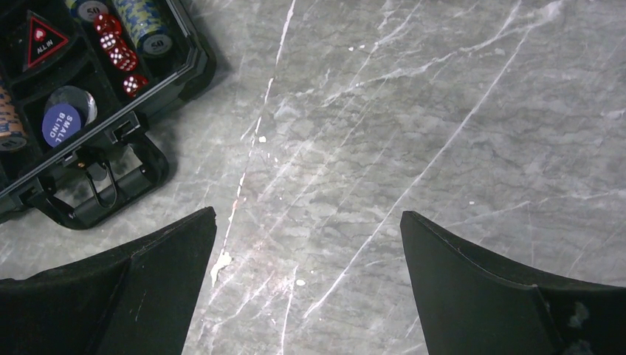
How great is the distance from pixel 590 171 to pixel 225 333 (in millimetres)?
362

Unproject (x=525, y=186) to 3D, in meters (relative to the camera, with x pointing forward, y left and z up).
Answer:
(0.275, -0.179, -0.009)

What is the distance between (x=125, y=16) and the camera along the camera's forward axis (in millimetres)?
298

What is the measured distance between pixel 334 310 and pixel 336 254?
0.171 ft

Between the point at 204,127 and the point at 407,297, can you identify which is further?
the point at 204,127

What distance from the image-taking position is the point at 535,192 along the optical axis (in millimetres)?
273

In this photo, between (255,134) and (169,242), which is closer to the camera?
(169,242)

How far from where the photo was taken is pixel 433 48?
11.56 inches

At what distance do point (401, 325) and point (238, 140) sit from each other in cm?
23.3

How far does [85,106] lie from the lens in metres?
0.336

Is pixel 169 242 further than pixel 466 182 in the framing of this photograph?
No

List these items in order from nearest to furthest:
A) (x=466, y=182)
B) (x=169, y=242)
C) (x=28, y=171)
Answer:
1. (x=169, y=242)
2. (x=466, y=182)
3. (x=28, y=171)

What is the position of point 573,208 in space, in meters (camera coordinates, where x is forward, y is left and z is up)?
(0.268, -0.215, -0.027)

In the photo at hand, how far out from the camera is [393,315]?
289 mm

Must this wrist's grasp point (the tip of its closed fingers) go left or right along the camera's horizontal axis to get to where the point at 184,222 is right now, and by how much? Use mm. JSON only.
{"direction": "left", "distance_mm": 45}

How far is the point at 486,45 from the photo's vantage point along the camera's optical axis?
0.937 feet

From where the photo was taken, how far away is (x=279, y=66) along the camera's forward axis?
318mm

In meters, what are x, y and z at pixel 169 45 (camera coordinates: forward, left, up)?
(0.318, 0.149, 0.130)

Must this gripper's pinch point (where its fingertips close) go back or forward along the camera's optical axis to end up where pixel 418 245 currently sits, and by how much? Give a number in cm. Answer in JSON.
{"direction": "back", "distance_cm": 2.7}

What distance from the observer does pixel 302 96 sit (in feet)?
1.027

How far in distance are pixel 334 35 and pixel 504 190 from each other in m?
0.211

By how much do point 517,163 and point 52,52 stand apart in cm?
48.7

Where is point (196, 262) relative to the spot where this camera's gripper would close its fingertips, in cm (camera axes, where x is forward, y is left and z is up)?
(-2.2, 4.3, -1.6)

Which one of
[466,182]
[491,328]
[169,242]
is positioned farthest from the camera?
[466,182]

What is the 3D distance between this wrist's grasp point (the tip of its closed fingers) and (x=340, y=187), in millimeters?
156

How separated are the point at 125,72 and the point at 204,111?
96 millimetres

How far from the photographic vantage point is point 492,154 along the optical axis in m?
0.281
